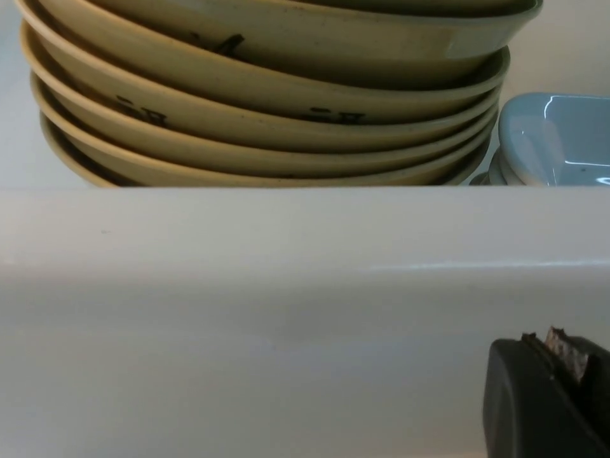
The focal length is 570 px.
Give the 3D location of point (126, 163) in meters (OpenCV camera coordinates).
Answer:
(-0.068, -0.025, 0.223)

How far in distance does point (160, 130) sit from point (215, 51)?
0.04 metres

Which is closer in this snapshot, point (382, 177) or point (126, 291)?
point (126, 291)

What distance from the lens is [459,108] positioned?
0.22 m

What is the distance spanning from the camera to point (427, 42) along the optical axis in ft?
0.62

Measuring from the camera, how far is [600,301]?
0.12m

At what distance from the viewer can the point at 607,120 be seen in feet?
0.91

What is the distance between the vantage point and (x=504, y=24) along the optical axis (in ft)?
0.66

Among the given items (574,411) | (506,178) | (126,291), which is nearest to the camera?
(574,411)

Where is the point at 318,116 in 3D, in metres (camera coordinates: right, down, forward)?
(0.005, -0.040, 0.202)

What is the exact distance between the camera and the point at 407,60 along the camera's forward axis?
0.19 m

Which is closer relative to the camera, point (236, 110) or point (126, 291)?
point (126, 291)

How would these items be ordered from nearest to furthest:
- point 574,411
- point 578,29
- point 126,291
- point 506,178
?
1. point 574,411
2. point 126,291
3. point 506,178
4. point 578,29

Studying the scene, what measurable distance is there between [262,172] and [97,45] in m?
0.07

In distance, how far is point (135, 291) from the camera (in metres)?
0.12

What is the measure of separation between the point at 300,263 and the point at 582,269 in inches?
2.26

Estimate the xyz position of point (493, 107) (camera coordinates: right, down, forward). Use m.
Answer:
(0.082, -0.053, 0.250)

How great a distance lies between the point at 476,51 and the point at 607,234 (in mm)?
108

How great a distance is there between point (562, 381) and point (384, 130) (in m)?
0.12

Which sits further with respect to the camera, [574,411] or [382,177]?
[382,177]

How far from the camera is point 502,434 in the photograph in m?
0.10

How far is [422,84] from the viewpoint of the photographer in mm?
205

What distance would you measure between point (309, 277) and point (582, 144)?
20.8 cm
